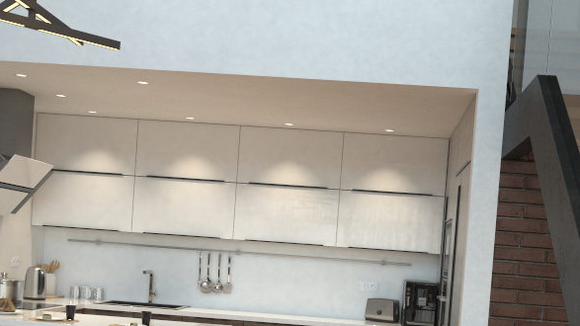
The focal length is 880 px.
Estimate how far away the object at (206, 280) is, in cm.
759.2
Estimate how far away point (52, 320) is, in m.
5.48
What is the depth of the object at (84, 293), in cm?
764.0
